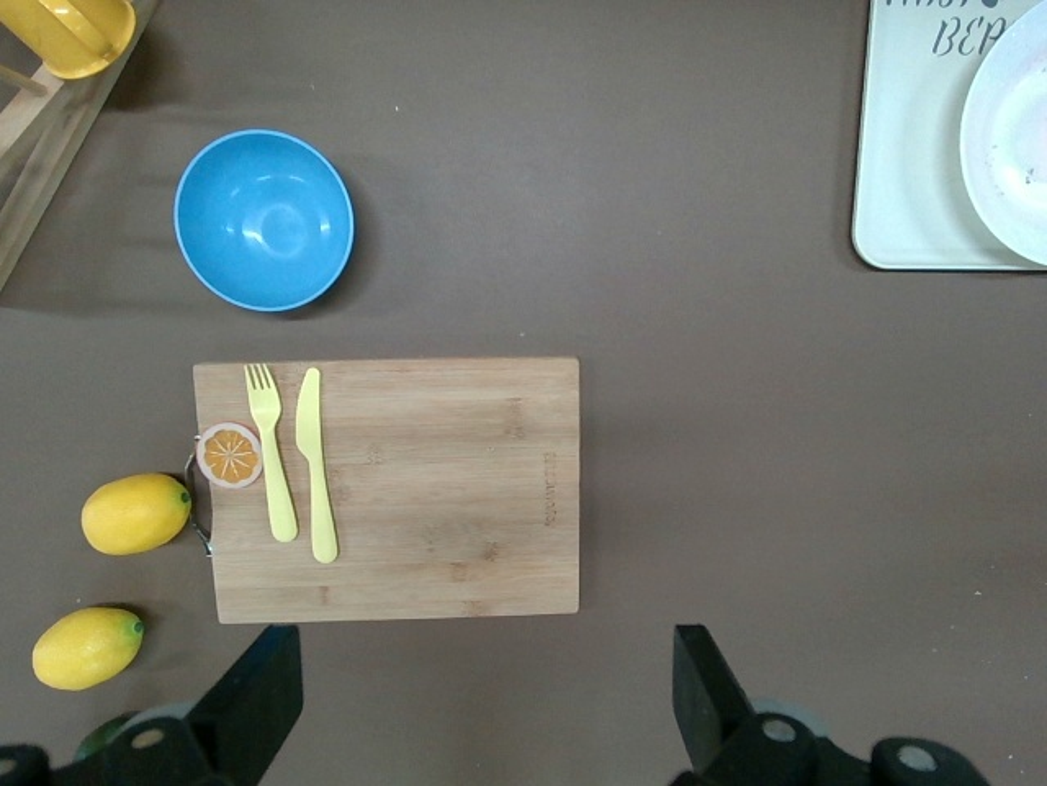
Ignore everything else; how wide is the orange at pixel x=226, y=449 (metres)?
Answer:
Roughly 0.055 m.
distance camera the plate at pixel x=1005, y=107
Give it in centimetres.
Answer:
54.7 cm.
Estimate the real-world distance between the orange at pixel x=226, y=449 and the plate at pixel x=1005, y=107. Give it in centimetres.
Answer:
Estimated: 73.8 cm.
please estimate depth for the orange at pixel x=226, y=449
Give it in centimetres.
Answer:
The camera is 54.6 cm from the orange at pixel x=226, y=449.
